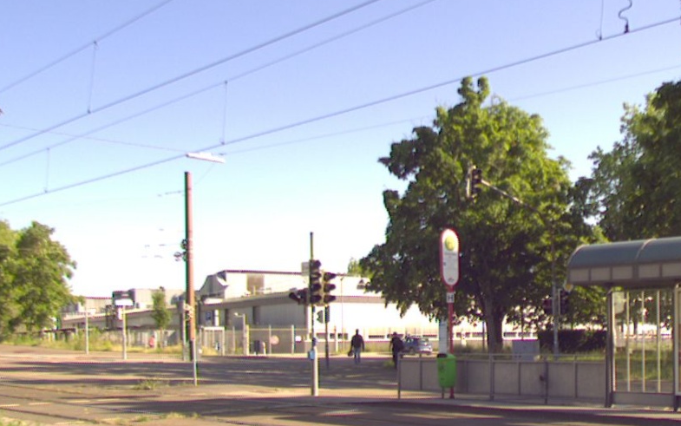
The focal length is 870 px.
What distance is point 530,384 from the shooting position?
1676 centimetres

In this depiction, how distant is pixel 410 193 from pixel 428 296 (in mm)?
7695

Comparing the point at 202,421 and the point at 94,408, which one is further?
the point at 94,408

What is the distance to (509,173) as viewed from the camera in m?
38.0

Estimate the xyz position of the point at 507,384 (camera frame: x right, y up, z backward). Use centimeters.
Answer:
(340, -340, -1722)

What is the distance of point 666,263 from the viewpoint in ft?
43.6

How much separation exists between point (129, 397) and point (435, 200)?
21266mm

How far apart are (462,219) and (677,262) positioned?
24.9 m

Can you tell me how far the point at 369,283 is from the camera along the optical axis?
45.2 metres

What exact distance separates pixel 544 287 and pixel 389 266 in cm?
816

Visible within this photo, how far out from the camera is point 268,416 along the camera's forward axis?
55.1ft

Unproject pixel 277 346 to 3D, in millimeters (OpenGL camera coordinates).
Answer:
(-4880, -10231, -68856)

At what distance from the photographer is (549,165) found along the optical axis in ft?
136

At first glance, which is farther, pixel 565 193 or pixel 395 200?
pixel 395 200

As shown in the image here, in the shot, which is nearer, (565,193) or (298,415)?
(298,415)

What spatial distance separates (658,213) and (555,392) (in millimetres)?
13574

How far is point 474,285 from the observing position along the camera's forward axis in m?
37.2

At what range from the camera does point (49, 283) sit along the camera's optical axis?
247 ft

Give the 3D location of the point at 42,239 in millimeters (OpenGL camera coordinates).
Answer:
(-24588, -2416, -77452)

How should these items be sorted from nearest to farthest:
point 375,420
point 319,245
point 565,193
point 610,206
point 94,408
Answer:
point 375,420
point 94,408
point 319,245
point 565,193
point 610,206

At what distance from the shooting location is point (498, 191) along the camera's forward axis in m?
32.2

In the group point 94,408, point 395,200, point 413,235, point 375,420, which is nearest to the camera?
point 375,420

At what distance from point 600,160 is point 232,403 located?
41.7 metres
